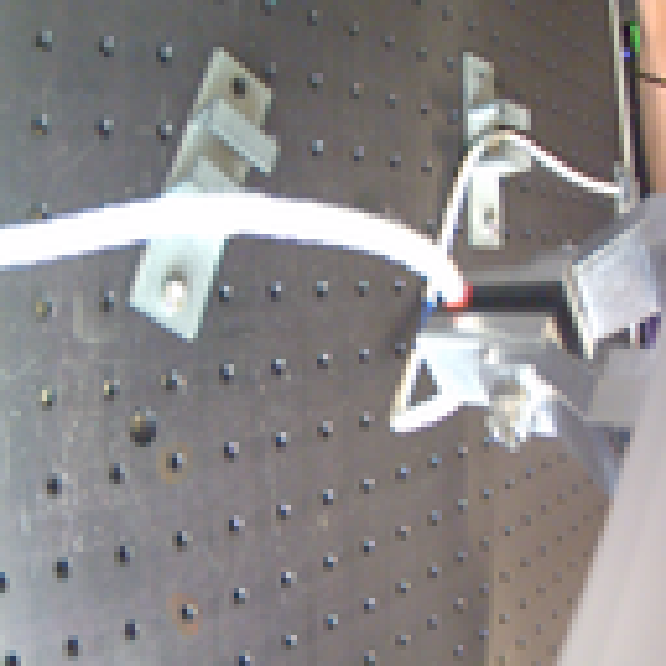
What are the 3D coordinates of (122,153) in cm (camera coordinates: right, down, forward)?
(-7.7, -5.0, 19.0)

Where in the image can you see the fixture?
[205,215]

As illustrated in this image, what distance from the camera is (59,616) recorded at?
0.580ft

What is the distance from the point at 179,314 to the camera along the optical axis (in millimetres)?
203

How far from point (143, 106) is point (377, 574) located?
200 mm

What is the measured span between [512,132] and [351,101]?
0.133m

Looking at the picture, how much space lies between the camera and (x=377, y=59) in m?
0.266

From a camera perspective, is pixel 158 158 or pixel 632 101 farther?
pixel 632 101

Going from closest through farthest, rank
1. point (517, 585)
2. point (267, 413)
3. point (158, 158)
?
point (158, 158)
point (267, 413)
point (517, 585)

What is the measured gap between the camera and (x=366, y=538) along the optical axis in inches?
10.46

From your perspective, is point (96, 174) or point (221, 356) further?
point (221, 356)

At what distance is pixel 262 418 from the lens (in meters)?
0.229

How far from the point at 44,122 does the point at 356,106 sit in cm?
14.5

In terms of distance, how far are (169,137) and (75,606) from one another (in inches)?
5.47

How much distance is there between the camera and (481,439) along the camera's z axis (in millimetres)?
320

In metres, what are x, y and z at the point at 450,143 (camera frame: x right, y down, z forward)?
(0.069, -0.081, 0.299)

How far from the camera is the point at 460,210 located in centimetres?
30.4

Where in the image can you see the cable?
(236, 215)

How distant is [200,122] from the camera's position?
201 mm
